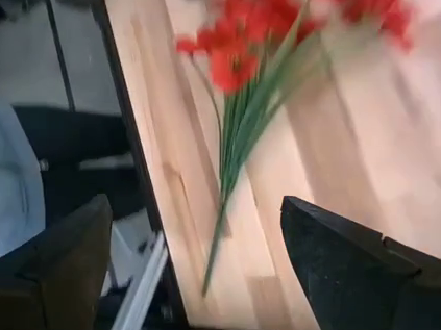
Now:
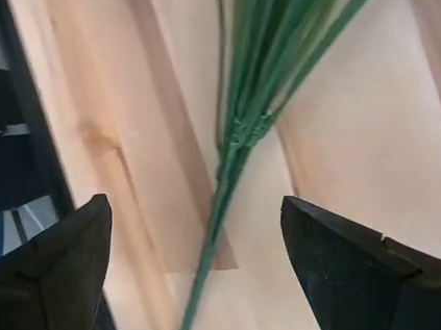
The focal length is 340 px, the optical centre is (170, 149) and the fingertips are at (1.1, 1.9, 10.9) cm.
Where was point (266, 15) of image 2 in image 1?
[236, 116]
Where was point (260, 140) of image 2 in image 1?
[239, 175]
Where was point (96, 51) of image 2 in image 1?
[172, 129]
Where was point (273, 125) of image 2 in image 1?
[244, 168]
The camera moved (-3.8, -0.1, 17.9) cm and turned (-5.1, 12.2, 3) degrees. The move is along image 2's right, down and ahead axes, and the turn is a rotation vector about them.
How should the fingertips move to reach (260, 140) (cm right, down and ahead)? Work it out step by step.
Match in image 1: (239, 175)
Lens distortion: small
Corrected for the turn = (239, 175) rotated by (5.1, -12.2, -3) degrees = (166, 143)
Shift in x = 166 - 260 = -94 px
Pixels from centre = 166 - 170 = -4 px
Depth = (focal length * move right - pixels from centre * move ahead) / shift = (340 * (-3.8) - (-4) * 17.9) / (-94) = (-1292 - (-71.6)) / (-94) = -1220.4 / (-94) = 13.0 cm
Right of the camera = (x - centre x) * depth / focal length = (260 - 170) * 13.0 / 340 = 3.4 cm
Down from the camera = (y - centre y) * depth / focal length = (140 - 149) * 13.0 / 340 = -0.3 cm
Offset = (right, down, depth) - fingertips = (3.4, -0.3, 13.0) - (1.1, 1.9, 10.9) = (2.3, -2.2, 2.1) cm
Would closing now pinch that exact spot? no
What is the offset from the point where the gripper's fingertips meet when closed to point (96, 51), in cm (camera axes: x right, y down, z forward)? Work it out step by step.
Match in image 1: (172, 129)
Lens distortion: small
Corrected for the turn = (172, 129) rotated by (5.1, -12.2, -3) degrees = (96, 99)
Shift in y = 99 - 51 = 48 px
Pixels from centre = 99 - 149 = -50 px
Depth = (focal length * move down - pixels from centre * move ahead) / shift = (340 * (-0.1) - (-50) * 17.9) / 48 = (-34 - (-895)) / 48 = 861 / 48 = 17.9 cm
Right of the camera = (x - centre x) * depth / focal length = (96 - 170) * 17.9 / 340 = -3.9 cm
Down from the camera = (y - centre y) * depth / focal length = (51 - 149) * 17.9 / 340 = -5.2 cm
Offset = (right, down, depth) - fingertips = (-3.9, -5.2, 17.9) - (1.1, 1.9, 10.9) = (-5.0, -7.1, 7.0) cm
Would closing now pinch that exact spot? no
